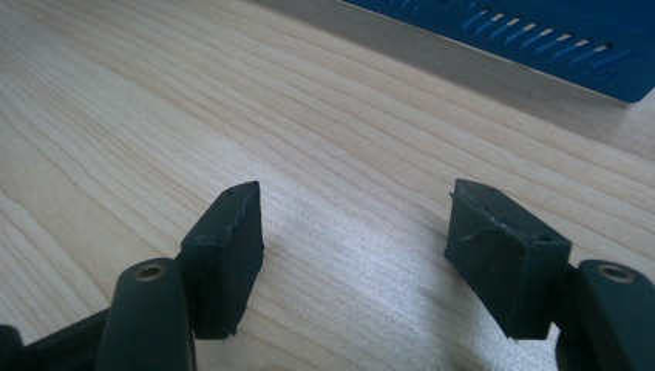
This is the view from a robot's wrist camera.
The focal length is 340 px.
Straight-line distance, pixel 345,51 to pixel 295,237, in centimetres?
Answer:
9.4 centimetres
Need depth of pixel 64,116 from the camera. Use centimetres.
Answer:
14.6 centimetres
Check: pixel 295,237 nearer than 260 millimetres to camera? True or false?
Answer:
true
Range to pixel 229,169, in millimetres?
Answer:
128 millimetres
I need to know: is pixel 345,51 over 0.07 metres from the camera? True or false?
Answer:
true
